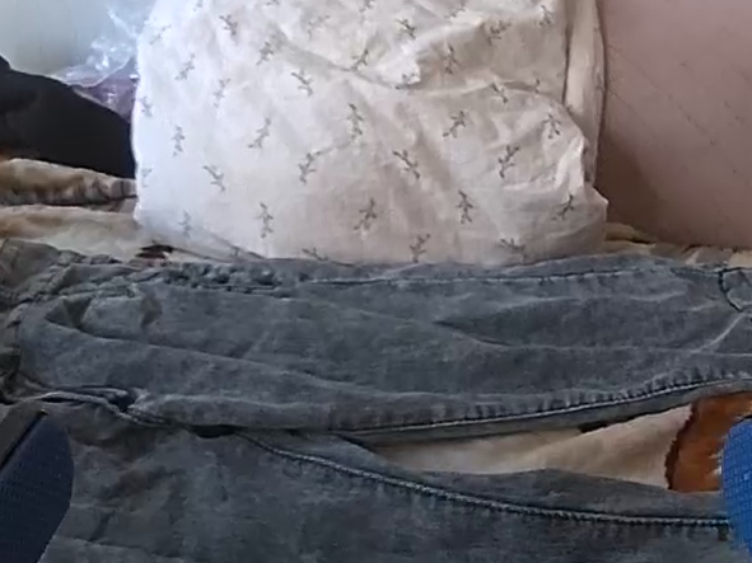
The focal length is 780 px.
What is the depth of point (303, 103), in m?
0.60
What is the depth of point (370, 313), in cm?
52.5
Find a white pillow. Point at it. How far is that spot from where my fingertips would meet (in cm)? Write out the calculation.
Where the fingertips would meet: at (395, 400), depth: about 12.9 cm
White pillow: at (378, 83), depth: about 60.4 cm
Ahead = object depth - fingertip depth = 60.4 - 12.9 = 47.5 cm
Right of the fingertips: about -0.9 cm
Down from the fingertips: about -11.6 cm
Straight-line distance = sqrt(ahead^2 + right^2 + down^2) = sqrt(47.5^2 + (-0.9)^2 + (-11.6)^2) = 48.9 cm
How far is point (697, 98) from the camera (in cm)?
65.5
